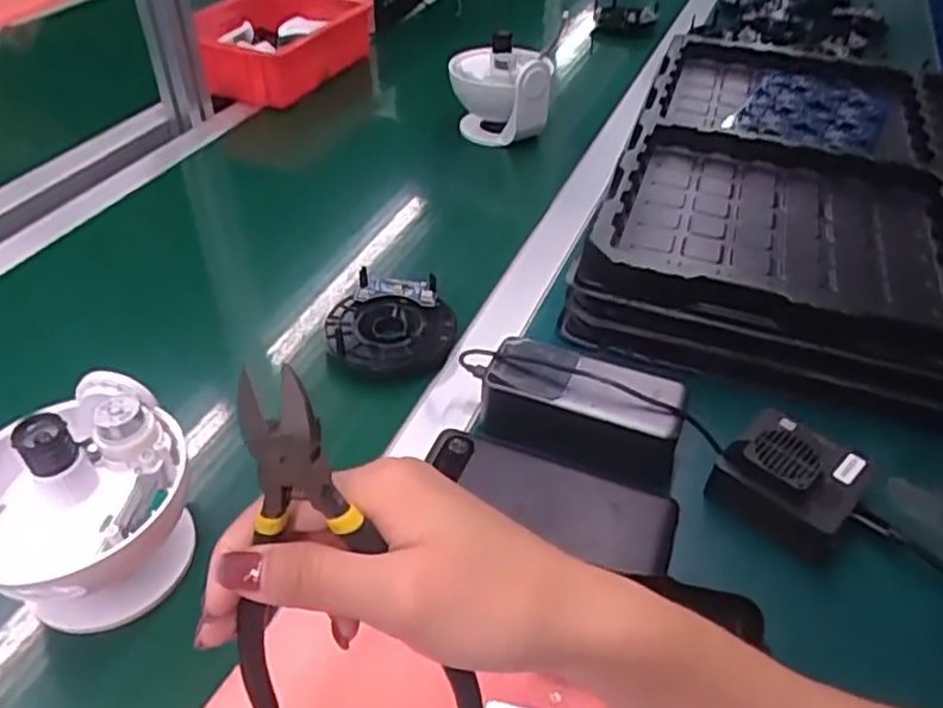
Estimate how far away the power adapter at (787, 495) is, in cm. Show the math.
Opposite edges: (724, 449), (850, 515)
Actual size ≈ 8.9 cm
Size in pixels = √((850 − 724)² + (515 − 449)²) = 142 px
Focal length ≈ 730 px
Distance = focal length × actual size ÷ size in pixels = 730 × 8.9 ÷ 142 = 45.8 cm
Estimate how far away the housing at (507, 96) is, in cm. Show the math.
Opposite edges: (500, 30), (500, 147)
Actual size ≈ 13.5 cm
Size in pixels = 147 − 30 = 117 px
Distance = focal length × actual size ÷ size in pixels = 730 × 13.5 ÷ 117 = 84.2 cm
